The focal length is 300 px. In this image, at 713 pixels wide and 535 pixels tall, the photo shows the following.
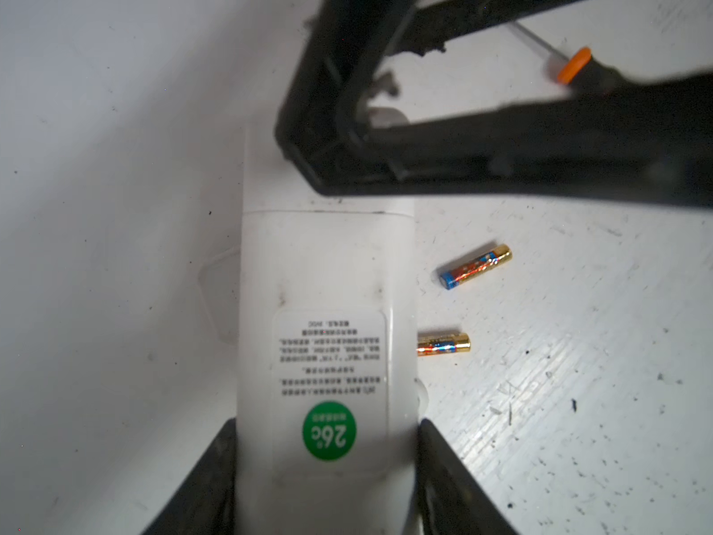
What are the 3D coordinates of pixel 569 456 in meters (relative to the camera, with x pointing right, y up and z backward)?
(0.119, -0.100, -0.186)

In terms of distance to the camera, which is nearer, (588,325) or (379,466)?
(379,466)

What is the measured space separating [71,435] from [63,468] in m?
0.019

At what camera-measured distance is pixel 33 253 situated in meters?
0.191

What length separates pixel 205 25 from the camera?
0.690ft

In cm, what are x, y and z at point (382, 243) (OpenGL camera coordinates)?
(0.7, 0.7, -9.1)

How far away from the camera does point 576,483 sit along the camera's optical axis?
0.185m

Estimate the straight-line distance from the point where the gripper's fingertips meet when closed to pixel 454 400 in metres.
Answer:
0.118

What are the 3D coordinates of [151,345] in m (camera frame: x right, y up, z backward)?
(-0.136, -0.048, -0.187)

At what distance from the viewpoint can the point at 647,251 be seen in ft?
0.652

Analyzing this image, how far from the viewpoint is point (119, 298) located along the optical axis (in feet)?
0.621

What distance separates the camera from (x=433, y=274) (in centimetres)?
19.5

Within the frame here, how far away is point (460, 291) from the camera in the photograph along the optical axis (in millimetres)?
195

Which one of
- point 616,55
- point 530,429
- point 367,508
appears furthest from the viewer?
point 616,55

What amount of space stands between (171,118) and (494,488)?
306 millimetres

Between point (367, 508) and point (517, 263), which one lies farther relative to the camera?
point (517, 263)

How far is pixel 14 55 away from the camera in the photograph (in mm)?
206

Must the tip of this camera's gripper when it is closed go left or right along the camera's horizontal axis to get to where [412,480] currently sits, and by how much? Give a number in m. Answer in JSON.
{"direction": "right", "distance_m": 0.026}

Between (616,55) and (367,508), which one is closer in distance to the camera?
(367,508)

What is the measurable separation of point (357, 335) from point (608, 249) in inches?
7.49

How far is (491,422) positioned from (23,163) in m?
0.362

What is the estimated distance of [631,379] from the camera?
191 millimetres

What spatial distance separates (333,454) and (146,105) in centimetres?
24.9

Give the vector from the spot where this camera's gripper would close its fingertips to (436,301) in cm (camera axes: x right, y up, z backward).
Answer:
(5.9, 3.0, -9.9)

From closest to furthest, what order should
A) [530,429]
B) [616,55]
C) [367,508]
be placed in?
1. [367,508]
2. [530,429]
3. [616,55]

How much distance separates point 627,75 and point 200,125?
287 millimetres

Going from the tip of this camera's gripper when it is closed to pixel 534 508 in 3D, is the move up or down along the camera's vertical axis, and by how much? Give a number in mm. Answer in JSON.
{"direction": "down", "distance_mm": 78}
